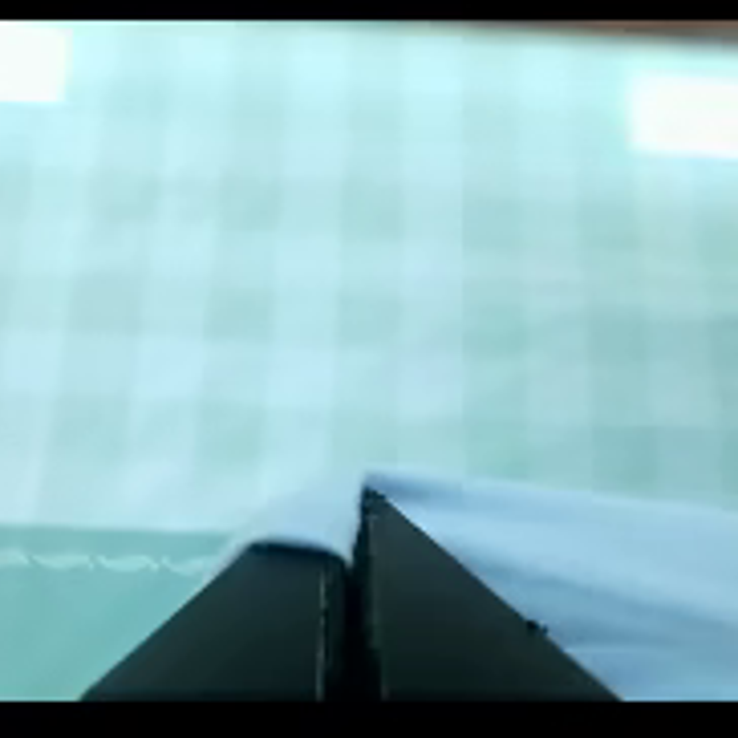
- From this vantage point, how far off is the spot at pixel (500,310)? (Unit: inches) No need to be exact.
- It's roughly 23 inches from the lens.
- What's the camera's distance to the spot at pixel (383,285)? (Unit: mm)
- Close to 594 millimetres.
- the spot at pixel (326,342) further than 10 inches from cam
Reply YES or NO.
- YES
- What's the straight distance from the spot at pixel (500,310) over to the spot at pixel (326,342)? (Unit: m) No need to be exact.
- Around 0.11 metres, point to point.
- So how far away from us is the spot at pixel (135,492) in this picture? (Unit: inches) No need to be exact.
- Maybe 21 inches.
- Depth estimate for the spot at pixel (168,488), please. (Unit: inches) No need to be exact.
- Roughly 21 inches from the viewpoint.
